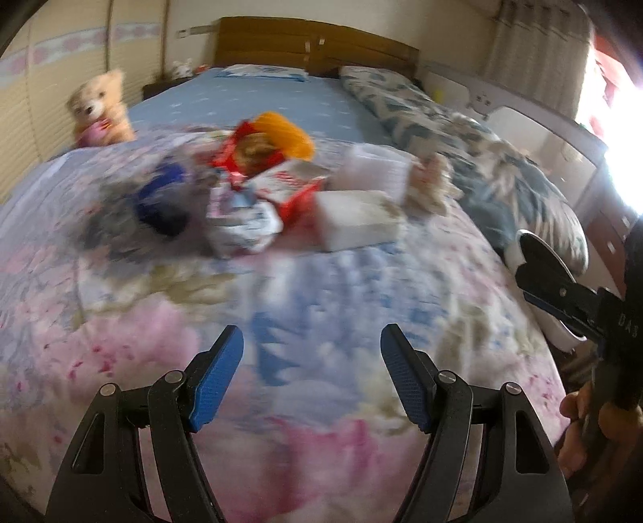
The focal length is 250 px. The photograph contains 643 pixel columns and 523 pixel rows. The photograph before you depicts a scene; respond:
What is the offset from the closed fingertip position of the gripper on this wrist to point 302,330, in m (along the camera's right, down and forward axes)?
(-0.005, 0.007, 0.024)

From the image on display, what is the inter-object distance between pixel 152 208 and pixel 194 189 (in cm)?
3.5

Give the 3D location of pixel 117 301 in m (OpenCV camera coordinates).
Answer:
(-0.142, 0.027, 0.141)

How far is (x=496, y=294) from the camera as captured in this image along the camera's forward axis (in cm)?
20.3

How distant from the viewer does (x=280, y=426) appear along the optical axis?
0.112 metres

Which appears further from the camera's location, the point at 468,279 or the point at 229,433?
the point at 468,279

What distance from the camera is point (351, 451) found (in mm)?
106

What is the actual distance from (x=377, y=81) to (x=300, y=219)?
184.6cm

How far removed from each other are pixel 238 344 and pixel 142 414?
55 millimetres

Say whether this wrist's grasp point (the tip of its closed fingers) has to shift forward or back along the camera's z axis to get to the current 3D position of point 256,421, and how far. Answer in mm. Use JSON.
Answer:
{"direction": "back", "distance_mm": 19}

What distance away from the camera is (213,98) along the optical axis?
838 millimetres

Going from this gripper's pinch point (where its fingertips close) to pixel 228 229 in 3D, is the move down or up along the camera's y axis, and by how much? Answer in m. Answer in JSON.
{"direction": "up", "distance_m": 0.058}

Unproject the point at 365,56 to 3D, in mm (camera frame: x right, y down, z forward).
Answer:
(479, -1790, 1548)

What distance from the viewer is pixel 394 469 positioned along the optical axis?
99 millimetres

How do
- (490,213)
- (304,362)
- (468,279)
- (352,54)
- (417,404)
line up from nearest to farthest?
1. (417,404)
2. (304,362)
3. (468,279)
4. (490,213)
5. (352,54)

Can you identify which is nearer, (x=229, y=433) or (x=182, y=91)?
(x=229, y=433)

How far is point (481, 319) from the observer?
179mm

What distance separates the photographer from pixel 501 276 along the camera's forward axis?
0.736 ft

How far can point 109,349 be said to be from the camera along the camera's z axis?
0.116 m

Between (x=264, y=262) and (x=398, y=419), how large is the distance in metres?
0.145

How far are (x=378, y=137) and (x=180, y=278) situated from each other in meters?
0.774

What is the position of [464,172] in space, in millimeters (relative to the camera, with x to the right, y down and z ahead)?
(291, -172, 379)

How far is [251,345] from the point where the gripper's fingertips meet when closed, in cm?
4.0

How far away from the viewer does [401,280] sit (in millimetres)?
197

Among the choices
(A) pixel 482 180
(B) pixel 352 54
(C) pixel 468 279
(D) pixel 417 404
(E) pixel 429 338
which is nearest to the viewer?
(D) pixel 417 404

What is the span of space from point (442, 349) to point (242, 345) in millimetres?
140

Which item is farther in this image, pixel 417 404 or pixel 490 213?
pixel 490 213
